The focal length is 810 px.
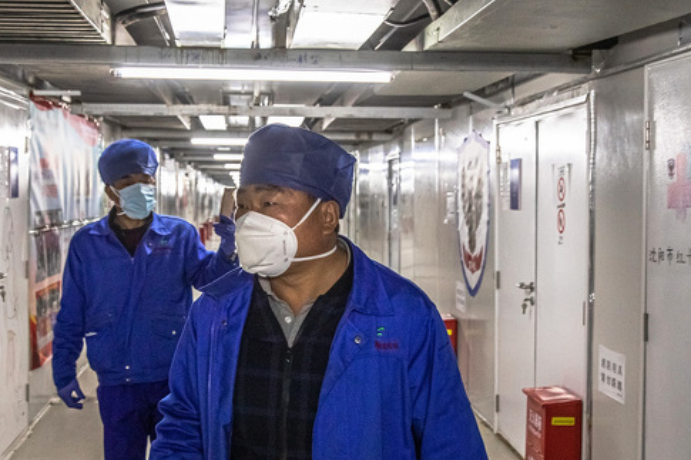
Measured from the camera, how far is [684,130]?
330cm

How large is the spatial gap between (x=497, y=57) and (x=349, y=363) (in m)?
2.77

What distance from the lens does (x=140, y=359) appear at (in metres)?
3.30

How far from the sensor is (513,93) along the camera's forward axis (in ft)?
17.6

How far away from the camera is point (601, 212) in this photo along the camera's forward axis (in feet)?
13.4

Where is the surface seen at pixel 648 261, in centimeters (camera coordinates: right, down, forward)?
(131, 14, 359)

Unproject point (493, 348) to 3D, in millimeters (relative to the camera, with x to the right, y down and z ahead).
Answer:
(1059, 852, 5862)

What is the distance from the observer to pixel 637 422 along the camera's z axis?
368 centimetres

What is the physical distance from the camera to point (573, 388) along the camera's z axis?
14.6 ft

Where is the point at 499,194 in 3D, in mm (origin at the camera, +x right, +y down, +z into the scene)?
(1072, -248, 5737)

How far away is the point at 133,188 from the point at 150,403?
94 cm

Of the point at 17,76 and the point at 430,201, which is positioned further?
the point at 430,201

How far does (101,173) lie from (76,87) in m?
2.74

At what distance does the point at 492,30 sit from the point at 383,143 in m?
7.15

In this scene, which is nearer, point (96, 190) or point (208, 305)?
point (208, 305)

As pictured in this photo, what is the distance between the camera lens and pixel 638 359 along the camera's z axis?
12.0ft

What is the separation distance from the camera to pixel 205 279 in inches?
142

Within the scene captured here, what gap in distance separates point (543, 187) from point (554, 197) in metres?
0.20

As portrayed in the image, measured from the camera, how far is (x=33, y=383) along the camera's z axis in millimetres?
5693

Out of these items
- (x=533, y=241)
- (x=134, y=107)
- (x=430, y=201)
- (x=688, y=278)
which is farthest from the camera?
(x=430, y=201)

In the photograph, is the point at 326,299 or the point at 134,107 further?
the point at 134,107

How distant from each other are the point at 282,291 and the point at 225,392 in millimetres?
289

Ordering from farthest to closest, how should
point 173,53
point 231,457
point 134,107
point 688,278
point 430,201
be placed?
1. point 430,201
2. point 134,107
3. point 173,53
4. point 688,278
5. point 231,457
